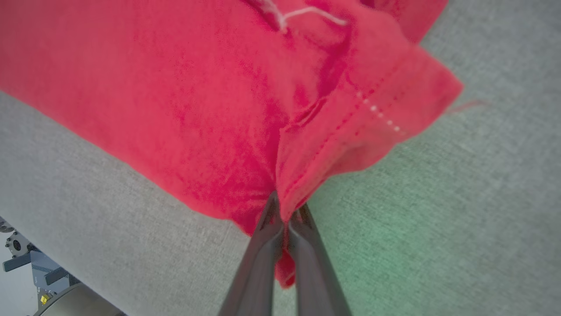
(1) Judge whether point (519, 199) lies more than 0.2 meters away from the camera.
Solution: no
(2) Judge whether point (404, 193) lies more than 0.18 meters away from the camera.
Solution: no
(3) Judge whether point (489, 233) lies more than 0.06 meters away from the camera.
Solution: yes
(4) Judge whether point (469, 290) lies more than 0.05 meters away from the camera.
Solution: yes
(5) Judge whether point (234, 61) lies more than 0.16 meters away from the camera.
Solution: no
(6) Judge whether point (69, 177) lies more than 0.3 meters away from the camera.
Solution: no
